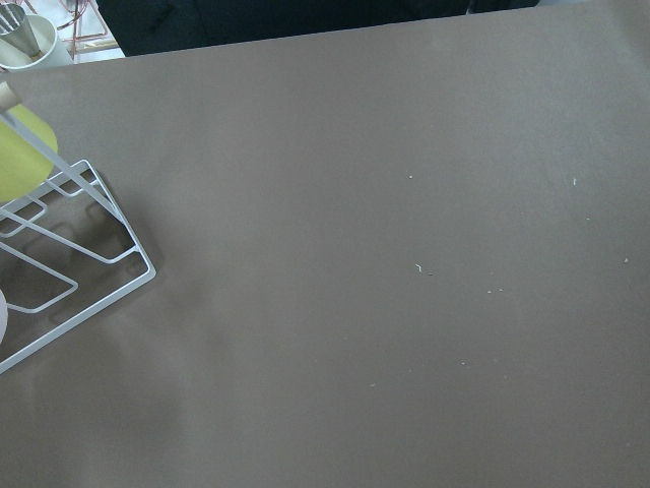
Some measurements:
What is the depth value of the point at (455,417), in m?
0.363 m or so.
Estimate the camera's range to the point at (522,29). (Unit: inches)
Roughly 19.1 in from the viewpoint.
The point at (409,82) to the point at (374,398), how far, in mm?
About 299 mm, straight-line.
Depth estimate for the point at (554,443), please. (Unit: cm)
Approximately 35.5 cm.
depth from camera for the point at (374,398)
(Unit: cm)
I'd estimate 36.9 cm.
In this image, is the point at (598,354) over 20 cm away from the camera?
Yes.
